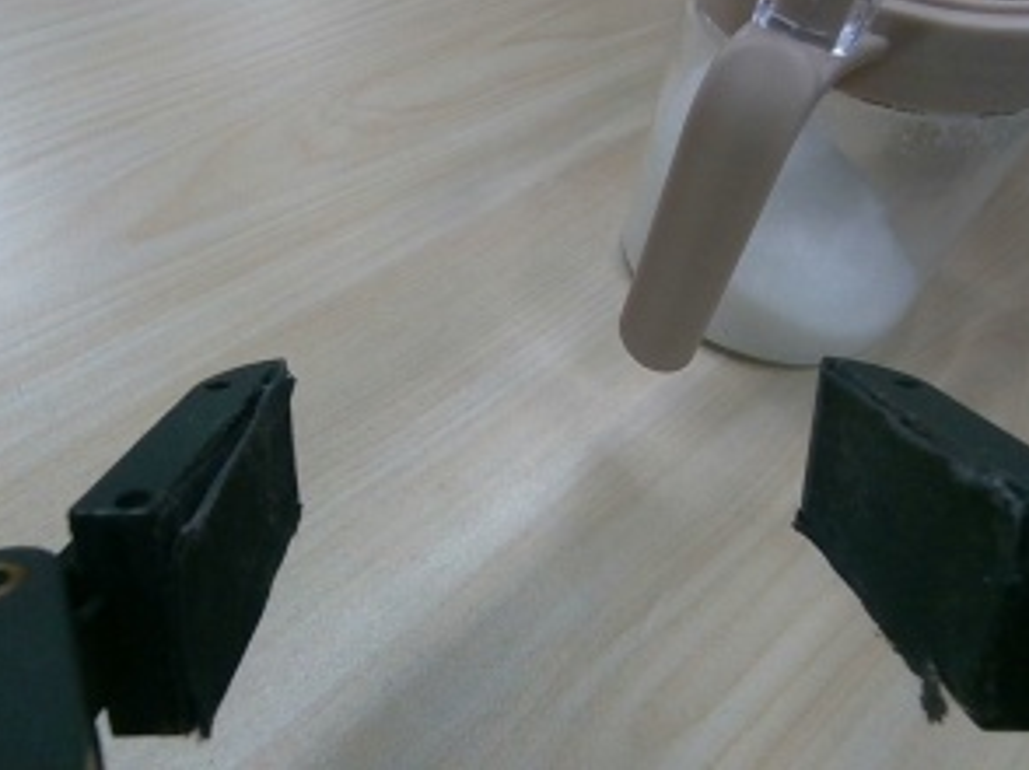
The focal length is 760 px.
Is the beige handle located at <768, 78>'s width under 3.6 cm? True or false? true
Report the depth value at the beige handle located at <768, 78>. Reply in plain English. The beige handle located at <768, 78> sits 11.9 cm from the camera.
The beige handle located at <768, 78>: how long? Reply in plain English. From one end to the other, the beige handle located at <768, 78> is roughly 6.5 cm.
